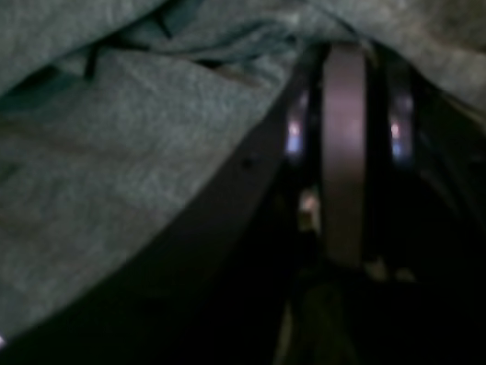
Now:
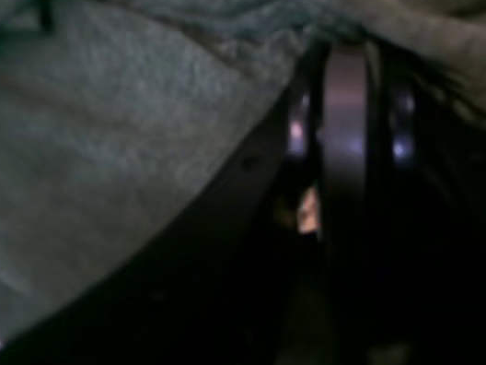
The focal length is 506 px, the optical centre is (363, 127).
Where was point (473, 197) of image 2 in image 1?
on the gripper
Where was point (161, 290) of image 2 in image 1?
on the gripper
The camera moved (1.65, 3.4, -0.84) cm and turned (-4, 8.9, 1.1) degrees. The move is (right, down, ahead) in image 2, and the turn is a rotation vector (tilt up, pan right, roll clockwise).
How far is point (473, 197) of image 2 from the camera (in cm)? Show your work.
Same point in image 1: it moves with the camera, so can't triangulate
Estimated depth: about 7.5 cm
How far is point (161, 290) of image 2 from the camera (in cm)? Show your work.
Same point in image 1: it moves with the camera, so can't triangulate
Estimated depth: about 5.8 cm
